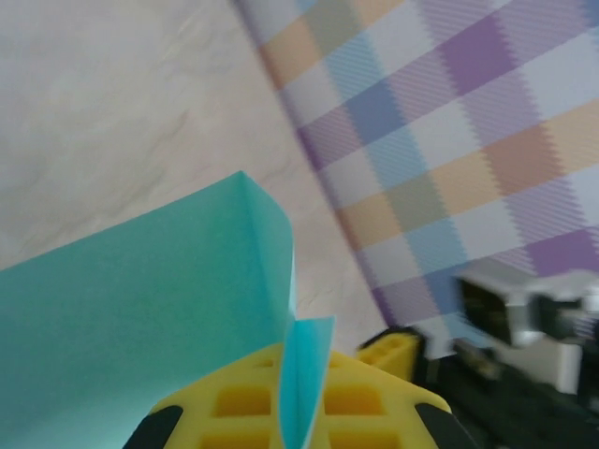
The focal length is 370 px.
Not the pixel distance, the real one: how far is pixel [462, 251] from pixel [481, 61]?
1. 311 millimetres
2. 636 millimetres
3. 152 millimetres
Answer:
1
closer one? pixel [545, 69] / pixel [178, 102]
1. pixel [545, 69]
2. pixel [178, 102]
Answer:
2
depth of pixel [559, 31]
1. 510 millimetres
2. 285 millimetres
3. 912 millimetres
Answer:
1
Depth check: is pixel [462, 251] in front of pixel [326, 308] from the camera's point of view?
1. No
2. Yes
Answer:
1
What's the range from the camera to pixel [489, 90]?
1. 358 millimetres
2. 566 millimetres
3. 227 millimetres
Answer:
2
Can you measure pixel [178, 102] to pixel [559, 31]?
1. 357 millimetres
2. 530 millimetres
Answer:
2
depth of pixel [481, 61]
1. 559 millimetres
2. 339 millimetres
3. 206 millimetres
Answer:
1
